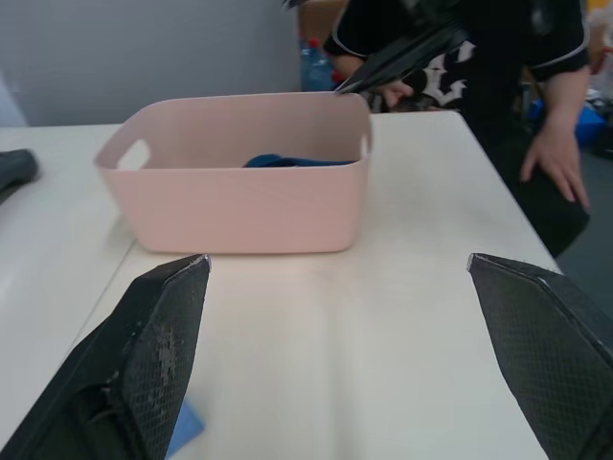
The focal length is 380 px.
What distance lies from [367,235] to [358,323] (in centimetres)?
10.3

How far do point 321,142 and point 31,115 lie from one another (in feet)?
2.13

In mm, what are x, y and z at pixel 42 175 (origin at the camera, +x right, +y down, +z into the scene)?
(-362, -73, 508)

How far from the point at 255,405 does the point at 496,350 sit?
0.19 m

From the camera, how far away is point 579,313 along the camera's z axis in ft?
0.21

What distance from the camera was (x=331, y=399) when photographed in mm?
237

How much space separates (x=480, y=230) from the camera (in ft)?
1.18

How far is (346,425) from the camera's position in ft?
0.73

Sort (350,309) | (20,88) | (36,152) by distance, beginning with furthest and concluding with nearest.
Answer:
(20,88), (36,152), (350,309)

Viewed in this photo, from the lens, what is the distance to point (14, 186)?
1.558 feet

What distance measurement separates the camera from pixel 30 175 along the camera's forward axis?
0.48m

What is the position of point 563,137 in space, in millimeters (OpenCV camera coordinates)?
(512, -184, 745)

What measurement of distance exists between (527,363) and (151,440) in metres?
0.07

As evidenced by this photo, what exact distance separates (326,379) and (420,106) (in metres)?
0.73

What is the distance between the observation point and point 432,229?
1.184 ft

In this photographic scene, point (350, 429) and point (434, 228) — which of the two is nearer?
point (350, 429)

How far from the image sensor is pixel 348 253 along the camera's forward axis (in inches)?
13.51

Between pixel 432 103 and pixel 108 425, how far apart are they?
88.4cm

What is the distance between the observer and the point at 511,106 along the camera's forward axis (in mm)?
848

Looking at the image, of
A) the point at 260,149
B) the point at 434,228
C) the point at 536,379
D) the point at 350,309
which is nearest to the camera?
the point at 536,379

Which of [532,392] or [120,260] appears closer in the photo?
[532,392]

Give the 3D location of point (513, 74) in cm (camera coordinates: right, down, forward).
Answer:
(44.4, -33.4, 80.4)

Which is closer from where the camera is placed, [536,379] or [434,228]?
[536,379]
